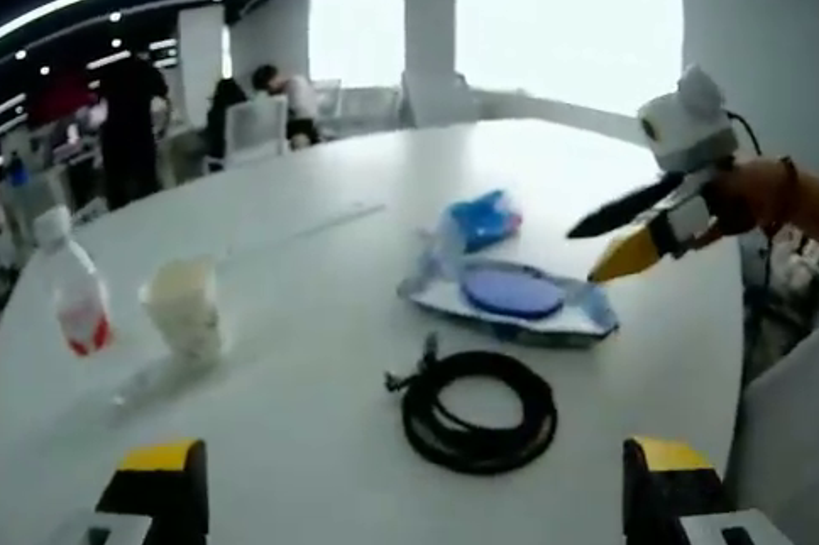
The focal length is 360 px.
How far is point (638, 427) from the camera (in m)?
0.223
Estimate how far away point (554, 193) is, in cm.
66.8
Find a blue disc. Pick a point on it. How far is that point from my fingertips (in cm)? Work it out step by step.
Where the fingertips would meet: at (404, 431), depth ≈ 12.4 cm
Blue disc: at (496, 291), depth ≈ 35.1 cm
Ahead = object depth − fingertip depth = 35.1 − 12.4 = 22.7 cm
Right of the fingertips ≈ 8.7 cm
Down from the fingertips ≈ -5.2 cm
Straight-line distance = √(ahead² + right² + down²) = √(22.7² + 8.7² + (-5.2)²) = 24.9 cm
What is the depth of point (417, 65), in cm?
264.0
